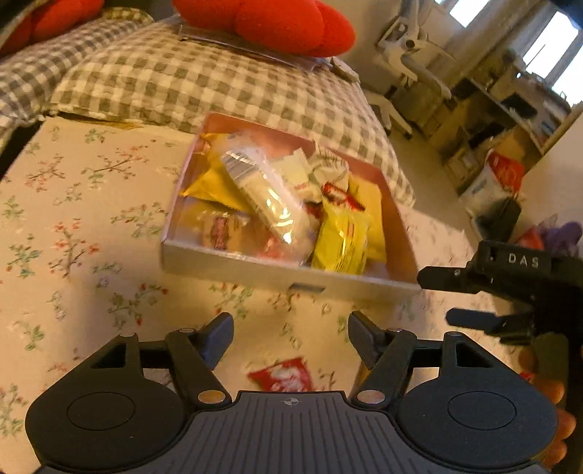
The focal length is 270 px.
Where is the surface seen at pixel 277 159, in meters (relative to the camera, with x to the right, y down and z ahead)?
(-0.015, -0.091, 0.255)

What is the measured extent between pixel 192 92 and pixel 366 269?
0.986 feet

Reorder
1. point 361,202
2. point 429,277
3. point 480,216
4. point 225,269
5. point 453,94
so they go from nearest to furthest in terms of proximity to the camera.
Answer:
1. point 429,277
2. point 225,269
3. point 361,202
4. point 480,216
5. point 453,94

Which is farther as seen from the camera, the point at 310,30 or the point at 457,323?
the point at 310,30

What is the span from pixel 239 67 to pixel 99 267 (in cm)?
31.6

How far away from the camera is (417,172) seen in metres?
1.462

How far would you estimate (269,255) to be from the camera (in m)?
0.234

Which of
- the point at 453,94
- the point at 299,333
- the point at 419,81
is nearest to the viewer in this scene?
the point at 299,333

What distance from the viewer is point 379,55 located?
5.332 feet

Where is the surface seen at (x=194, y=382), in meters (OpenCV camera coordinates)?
(-0.027, 0.036, 0.066)

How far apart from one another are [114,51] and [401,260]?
0.471 m

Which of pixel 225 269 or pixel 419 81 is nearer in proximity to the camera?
pixel 225 269

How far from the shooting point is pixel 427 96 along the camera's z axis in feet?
5.607

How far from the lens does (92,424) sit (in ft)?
0.133

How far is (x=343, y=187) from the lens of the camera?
0.299m

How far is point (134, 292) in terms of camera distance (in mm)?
189

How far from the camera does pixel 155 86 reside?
0.258 metres

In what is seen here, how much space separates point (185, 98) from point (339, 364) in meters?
0.343

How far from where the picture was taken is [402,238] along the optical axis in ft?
1.007

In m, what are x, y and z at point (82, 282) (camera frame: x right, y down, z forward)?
(-0.168, 0.024, 0.170)

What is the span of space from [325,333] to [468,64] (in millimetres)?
2353

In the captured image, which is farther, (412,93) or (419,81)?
(412,93)

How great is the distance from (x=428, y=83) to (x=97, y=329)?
1759mm
